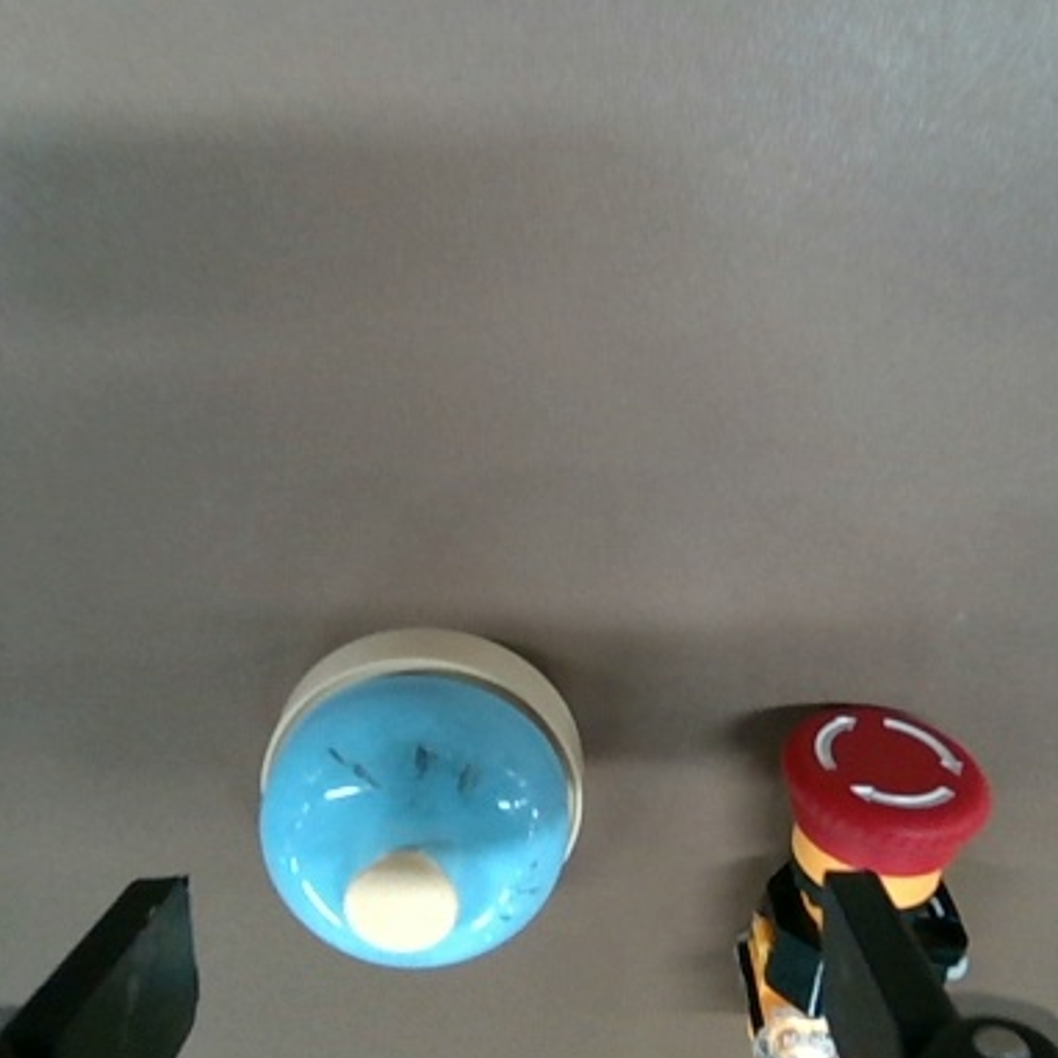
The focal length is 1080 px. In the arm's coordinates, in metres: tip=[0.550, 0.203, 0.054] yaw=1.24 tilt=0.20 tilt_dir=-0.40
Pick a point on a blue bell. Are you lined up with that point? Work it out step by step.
Blue bell: at (422, 829)
Where the gripper would land: (516, 788)
Error right in the picture ≈ -0.016 m
Error up in the picture ≈ -0.005 m
Picture right, in the arm's axes = (cos(yaw), sin(yaw)) = (cos(1.24), sin(1.24)) = (0.325, 0.946)
Picture up, in the arm's axes = (-sin(yaw), cos(yaw)) = (-0.946, 0.325)
Move = error right * picture right + error up * picture up = -0.016 * (0.325, 0.946) + (-0.005) * (-0.946, 0.325) = (0.000, -0.017) m
Target = tip + move = (0.550, 0.203) + (0.000, -0.017) = (0.550, 0.186) m
Length of the move = sqrt(0.000^2 + (-0.017)^2) = 0.017 m
Lined up (within 0.02 m)? 0.017 < 0.02, so yes
